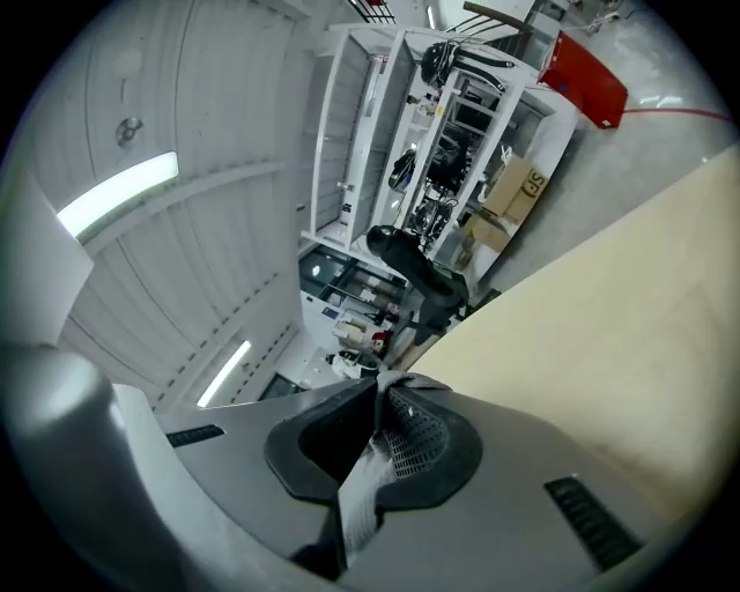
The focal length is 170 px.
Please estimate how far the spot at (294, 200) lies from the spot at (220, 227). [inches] 42.4 in
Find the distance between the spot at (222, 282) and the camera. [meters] 1.818 m
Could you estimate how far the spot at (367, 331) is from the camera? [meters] 4.502 m
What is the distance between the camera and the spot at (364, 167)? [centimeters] 115.5 cm
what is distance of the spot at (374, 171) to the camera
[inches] 54.5 in
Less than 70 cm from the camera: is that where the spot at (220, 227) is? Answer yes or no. no
